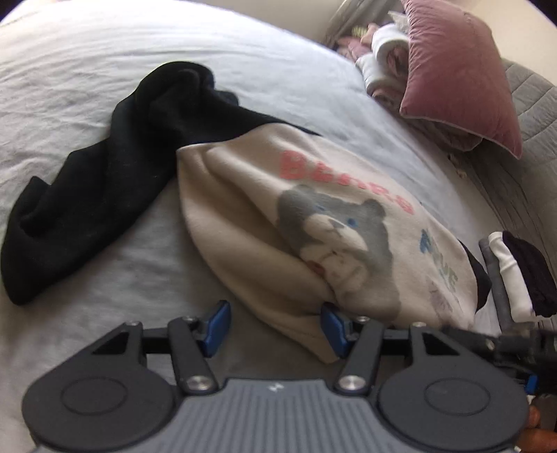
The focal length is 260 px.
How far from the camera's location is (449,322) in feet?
0.444

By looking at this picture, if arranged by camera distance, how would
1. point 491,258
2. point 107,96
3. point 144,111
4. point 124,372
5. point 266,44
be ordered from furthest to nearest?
point 266,44 > point 491,258 > point 107,96 > point 144,111 > point 124,372

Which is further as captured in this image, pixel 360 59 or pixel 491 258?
pixel 360 59

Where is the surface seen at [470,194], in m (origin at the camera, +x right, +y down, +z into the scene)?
(0.558, -0.144, 0.586)

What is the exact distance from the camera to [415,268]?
0.461 feet

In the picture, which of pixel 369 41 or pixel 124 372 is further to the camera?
pixel 369 41

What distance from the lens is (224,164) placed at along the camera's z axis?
16.2cm

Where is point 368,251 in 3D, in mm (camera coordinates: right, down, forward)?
(49, 4, 135)

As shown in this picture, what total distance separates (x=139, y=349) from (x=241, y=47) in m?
0.665

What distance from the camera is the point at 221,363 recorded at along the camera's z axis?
0.135 meters

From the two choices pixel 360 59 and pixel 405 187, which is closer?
pixel 405 187

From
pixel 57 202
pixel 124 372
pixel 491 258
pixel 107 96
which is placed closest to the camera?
pixel 124 372

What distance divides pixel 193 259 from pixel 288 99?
13.48 inches

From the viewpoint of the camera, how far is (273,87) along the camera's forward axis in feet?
1.289

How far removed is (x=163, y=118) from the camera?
0.190m

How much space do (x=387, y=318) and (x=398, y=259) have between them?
0.119 feet

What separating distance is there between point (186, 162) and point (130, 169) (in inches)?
1.67

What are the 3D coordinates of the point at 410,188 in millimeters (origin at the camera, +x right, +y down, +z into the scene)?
(227, -96, 392)

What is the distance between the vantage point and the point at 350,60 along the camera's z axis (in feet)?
4.325

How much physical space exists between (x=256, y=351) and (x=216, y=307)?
0.129ft

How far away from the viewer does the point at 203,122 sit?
0.201 m

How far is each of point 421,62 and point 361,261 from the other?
752 mm

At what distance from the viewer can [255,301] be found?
5.84 inches
